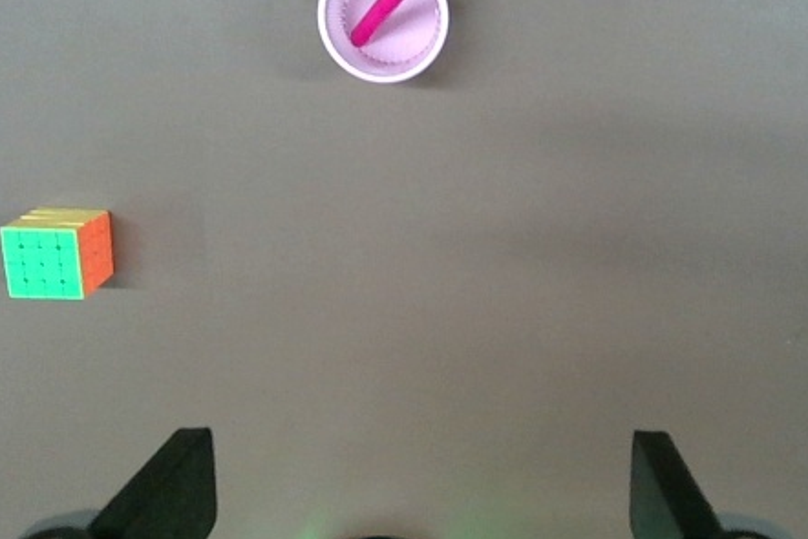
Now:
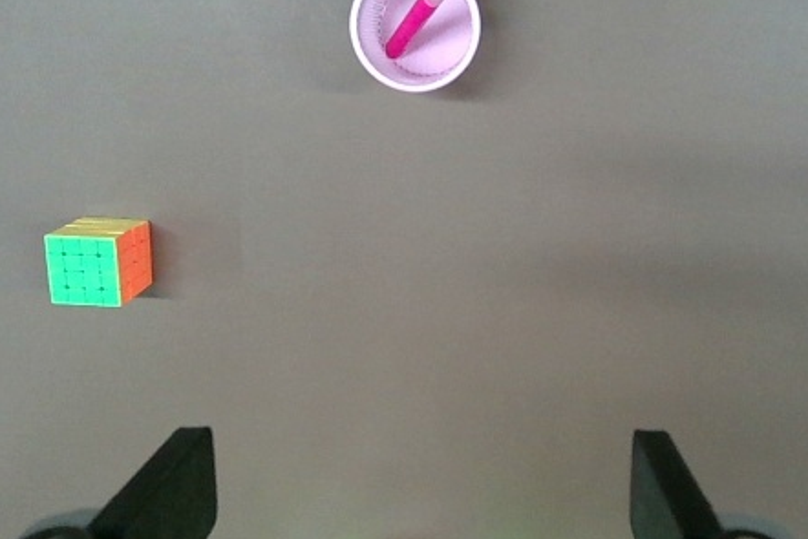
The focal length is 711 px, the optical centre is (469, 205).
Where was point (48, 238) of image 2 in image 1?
[4, 230]
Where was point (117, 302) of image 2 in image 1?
[79, 294]
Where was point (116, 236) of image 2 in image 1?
[76, 227]
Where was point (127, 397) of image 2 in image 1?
[89, 388]
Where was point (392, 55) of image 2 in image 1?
[357, 44]
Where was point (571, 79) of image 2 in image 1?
[534, 67]
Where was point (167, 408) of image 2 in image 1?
[132, 400]
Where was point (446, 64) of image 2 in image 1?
[412, 53]
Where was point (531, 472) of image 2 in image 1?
[496, 449]
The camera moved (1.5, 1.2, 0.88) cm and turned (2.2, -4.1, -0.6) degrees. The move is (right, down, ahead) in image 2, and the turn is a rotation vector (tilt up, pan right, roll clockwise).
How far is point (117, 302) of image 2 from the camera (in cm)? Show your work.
Same point in image 1: (79, 294)
Lens distortion: small
Without the rotation = (79, 294) rotated by (-2.2, 4.1, 0.6) degrees = (140, 314)
Disparity in x = 140 - 117 = 23 px
Pixels from centre = 140 - 469 = -329 px
Depth = (focal length · move right - pixels from centre · move ahead) / disparity = (711 · 1.5 - (-329) · 0.88) / 23 = (1066.5 - (-289.52)) / 23 = 1356.02 / 23 = 59.0 cm
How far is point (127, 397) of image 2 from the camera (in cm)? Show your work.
Same point in image 1: (89, 388)
Lens distortion: small
Without the rotation = (89, 388) rotated by (-2.2, 4.1, 0.6) degrees = (147, 407)
Disparity in x = 147 - 127 = 20 px
Pixels from centre = 147 - 469 = -322 px
Depth = (focal length · move right - pixels from centre · move ahead) / disparity = (711 · 1.5 - (-322) · 0.88) / 20 = (1066.5 - (-283.36)) / 20 = 1349.86 / 20 = 67.5 cm
